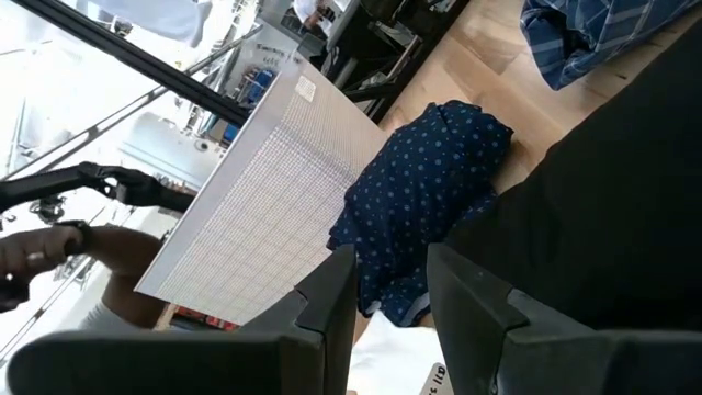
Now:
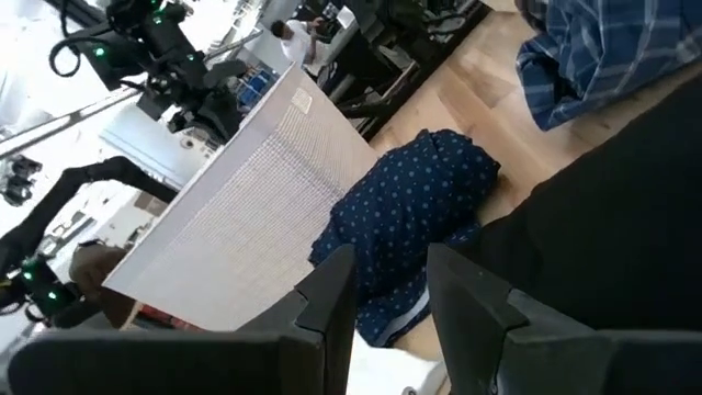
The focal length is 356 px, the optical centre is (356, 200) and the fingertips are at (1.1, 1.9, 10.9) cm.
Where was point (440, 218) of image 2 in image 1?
[455, 192]
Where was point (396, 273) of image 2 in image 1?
[415, 253]
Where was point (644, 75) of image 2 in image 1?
[660, 15]
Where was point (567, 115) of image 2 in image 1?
[580, 70]
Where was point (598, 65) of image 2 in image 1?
[609, 11]
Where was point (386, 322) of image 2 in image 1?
[410, 301]
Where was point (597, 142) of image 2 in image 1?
[611, 94]
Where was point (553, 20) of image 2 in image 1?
out of view
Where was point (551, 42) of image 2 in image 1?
out of view
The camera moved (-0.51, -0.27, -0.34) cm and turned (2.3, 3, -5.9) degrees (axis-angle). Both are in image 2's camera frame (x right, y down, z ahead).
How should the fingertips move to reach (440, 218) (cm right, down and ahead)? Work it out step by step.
In image 1: (455, 192)
Lens distortion: small
Corrected for the turn = (455, 192) rotated by (-2.3, -3, 5.9) degrees = (435, 215)
Parallax in x = 435 - 440 = -5 px, too small to triangulate
Depth ≈ 31.5 cm
Right of the camera = (x - centre x) · depth / focal length = (440 - 356) · 31.5 / 356 = 7.4 cm
Down from the camera = (y - centre y) · depth / focal length = (218 - 200) · 31.5 / 356 = 1.6 cm
From the fingertips = (right, down, depth) - fingertips = (7.4, 1.6, 31.5) - (1.1, 1.9, 10.9) = (6.3, -0.3, 20.6) cm
Is that point where the fingertips would close? no
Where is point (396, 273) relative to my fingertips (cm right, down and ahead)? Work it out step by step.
In image 1: (415, 253)
Lens distortion: small
Corrected for the turn = (415, 253) rotated by (-2.3, -3, 5.9) degrees = (390, 272)
Parallax in x = 390 - 396 = -6 px, too small to triangulate
Depth ≈ 32.6 cm
Right of the camera = (x - centre x) · depth / focal length = (396 - 356) · 32.6 / 356 = 3.7 cm
Down from the camera = (y - centre y) · depth / focal length = (273 - 200) · 32.6 / 356 = 6.7 cm
From the fingertips = (right, down, depth) - fingertips = (3.7, 6.7, 32.6) - (1.1, 1.9, 10.9) = (2.6, 4.8, 21.7) cm
Is that point where the fingertips would close? no
